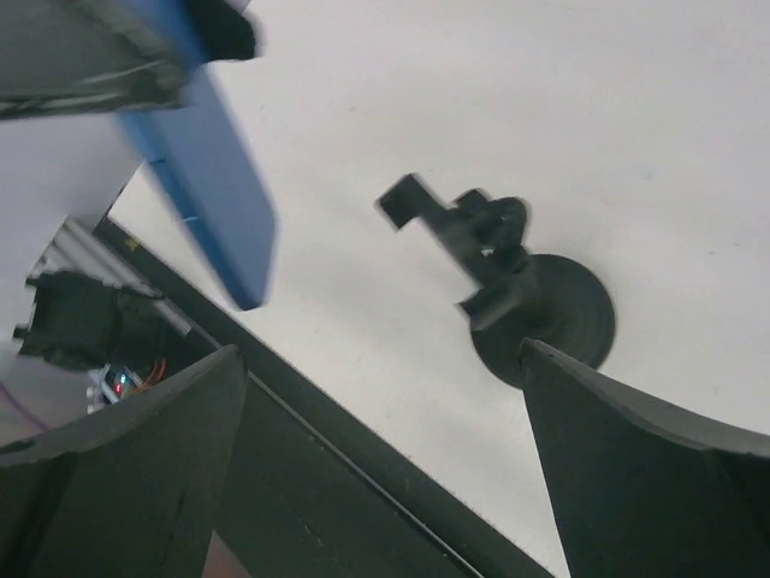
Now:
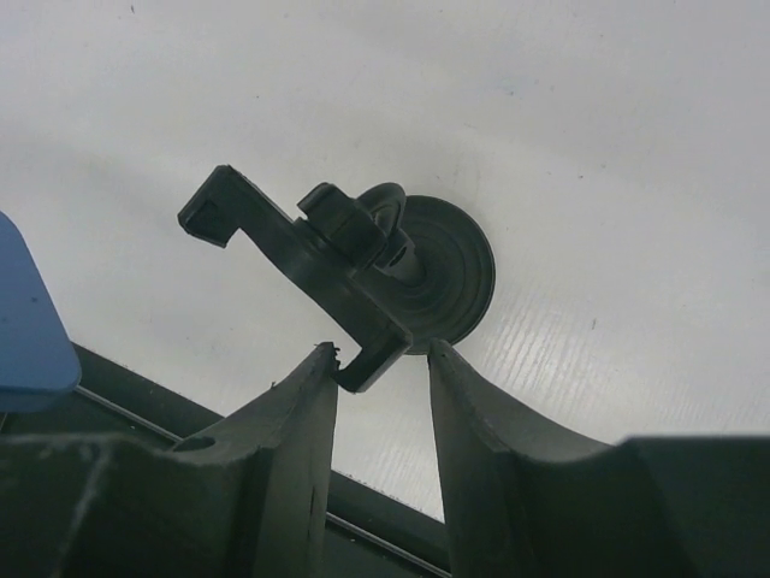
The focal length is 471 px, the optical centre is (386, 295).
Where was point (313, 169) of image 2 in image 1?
hidden
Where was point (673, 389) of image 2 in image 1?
out of view
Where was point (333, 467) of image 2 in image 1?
[440, 482]
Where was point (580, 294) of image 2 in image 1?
[704, 360]
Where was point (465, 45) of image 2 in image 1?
[610, 138]
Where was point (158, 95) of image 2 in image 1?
[358, 167]
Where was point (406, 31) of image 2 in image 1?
[559, 127]
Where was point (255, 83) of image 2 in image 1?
[431, 161]
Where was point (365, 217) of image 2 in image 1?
[494, 211]
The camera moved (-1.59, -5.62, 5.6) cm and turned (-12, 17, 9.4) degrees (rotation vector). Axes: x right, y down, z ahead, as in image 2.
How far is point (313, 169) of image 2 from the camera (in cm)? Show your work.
Same point in image 1: hidden, so can't triangulate
Estimated depth ≈ 35.4 cm
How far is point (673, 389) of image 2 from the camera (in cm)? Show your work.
Same point in image 1: out of view, so can't triangulate
Estimated depth ≈ 30.8 cm
